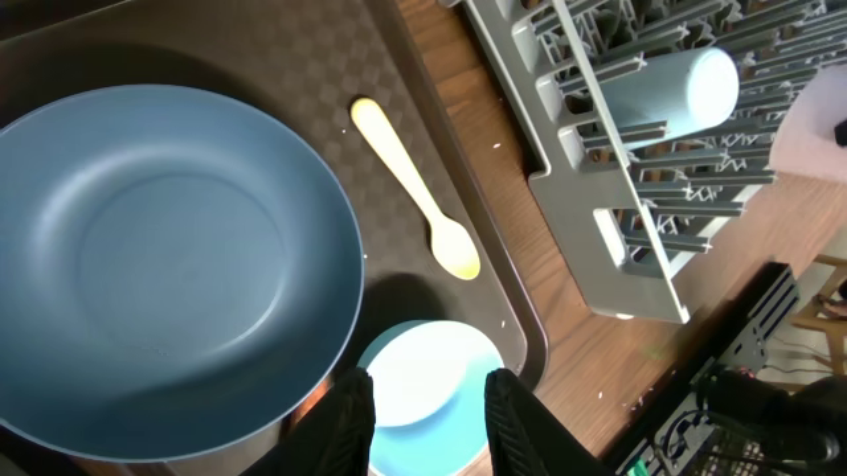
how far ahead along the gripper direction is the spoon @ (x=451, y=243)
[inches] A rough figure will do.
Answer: 9 inches
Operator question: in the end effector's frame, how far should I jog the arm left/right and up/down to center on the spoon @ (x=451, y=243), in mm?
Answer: 20 millimeters right / 83 millimeters down
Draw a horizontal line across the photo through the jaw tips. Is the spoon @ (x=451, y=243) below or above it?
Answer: above
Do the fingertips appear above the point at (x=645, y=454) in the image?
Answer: yes
